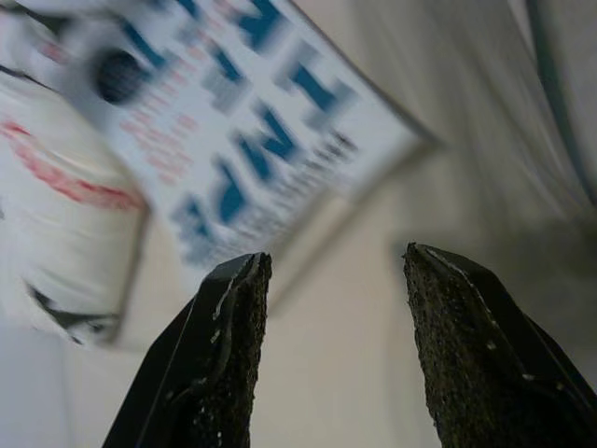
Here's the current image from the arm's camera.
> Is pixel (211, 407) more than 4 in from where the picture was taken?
nope
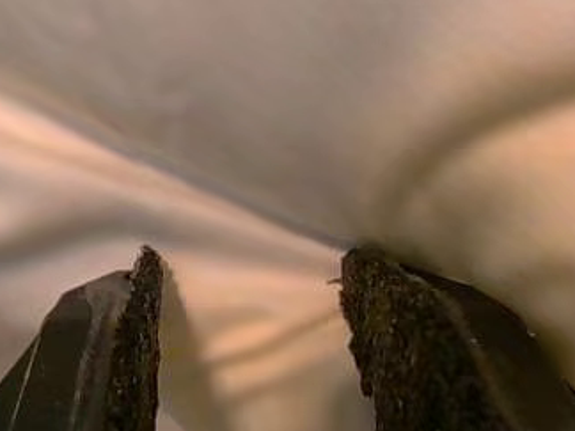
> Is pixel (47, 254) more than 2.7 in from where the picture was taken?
yep
